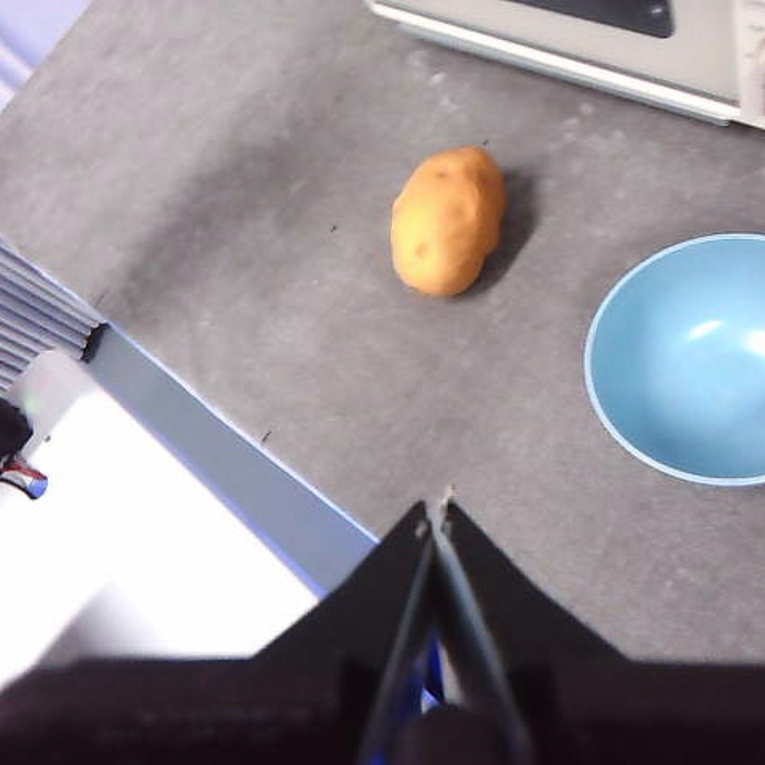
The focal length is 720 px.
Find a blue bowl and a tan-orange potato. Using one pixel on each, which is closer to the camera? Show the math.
Blue bowl: pixel (733, 354), depth ≈ 37.1 cm
Tan-orange potato: pixel (447, 219), depth ≈ 41.7 cm
Depths: 37.1 < 41.7
Answer: blue bowl
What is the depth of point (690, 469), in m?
0.326
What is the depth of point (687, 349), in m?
0.378
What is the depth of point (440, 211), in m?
0.418
